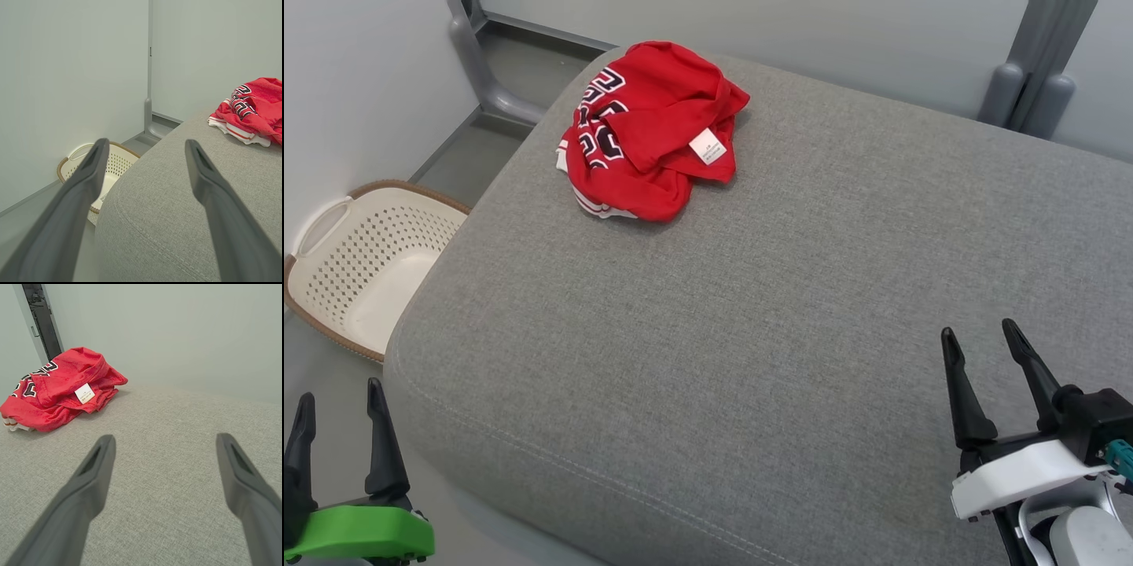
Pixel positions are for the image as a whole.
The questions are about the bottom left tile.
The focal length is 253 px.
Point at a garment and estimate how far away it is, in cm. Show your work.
Position in the image: (59, 389)
Edges: (7, 427), (108, 364)
Size in pixels = √((108 - 7)² + (427 - 364)²) = 119 px
Physical size ≈ 19.4 cm
Depth = focal length × physical size / size in pixels = 253 × 19.4 / 119 = 41.2 cm
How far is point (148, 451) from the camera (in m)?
0.31
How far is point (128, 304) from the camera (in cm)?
80.8
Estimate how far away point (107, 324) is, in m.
0.90
